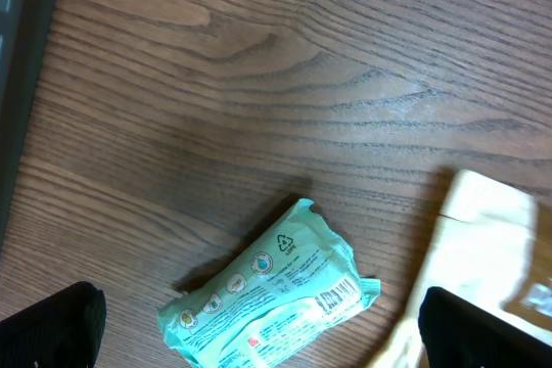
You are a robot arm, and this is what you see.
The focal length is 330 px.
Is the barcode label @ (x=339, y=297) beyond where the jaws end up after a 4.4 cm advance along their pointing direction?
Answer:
Yes
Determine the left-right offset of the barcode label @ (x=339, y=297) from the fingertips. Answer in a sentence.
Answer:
Lining my fingers up with the barcode label @ (x=339, y=297) takes a sideways move of 4.9 cm right.
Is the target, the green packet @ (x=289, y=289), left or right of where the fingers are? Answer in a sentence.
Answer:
To bring the tool in line with the green packet @ (x=289, y=289), nudge it right.
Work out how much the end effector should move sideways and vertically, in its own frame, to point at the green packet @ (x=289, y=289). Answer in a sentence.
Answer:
The in-plane displacement from the gripper axis to the green packet @ (x=289, y=289) amounts to 1.9 cm right and 6.8 cm down.
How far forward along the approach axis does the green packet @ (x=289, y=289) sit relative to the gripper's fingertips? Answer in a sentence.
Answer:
Only counting the approach direction, the green packet @ (x=289, y=289) is forward of the fingertip plane by 7.6 cm.
